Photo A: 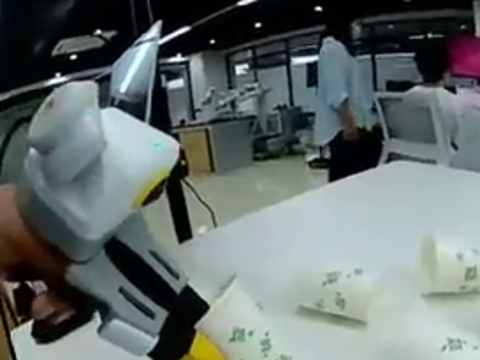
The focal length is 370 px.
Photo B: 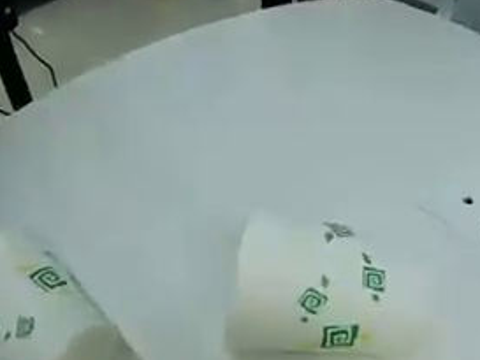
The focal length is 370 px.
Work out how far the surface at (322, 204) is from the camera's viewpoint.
roughly 256 millimetres
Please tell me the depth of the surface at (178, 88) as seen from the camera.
roughly 408 millimetres
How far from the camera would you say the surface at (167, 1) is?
roughly 3686 millimetres
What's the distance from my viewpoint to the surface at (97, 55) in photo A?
roughly 5754 millimetres
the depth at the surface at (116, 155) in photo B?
roughly 320 millimetres
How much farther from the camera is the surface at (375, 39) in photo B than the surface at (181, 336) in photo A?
322 millimetres
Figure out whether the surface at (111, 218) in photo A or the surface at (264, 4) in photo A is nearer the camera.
the surface at (111, 218) in photo A
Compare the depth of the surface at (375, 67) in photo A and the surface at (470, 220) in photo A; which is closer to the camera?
the surface at (470, 220) in photo A
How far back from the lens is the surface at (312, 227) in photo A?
roughly 663 millimetres
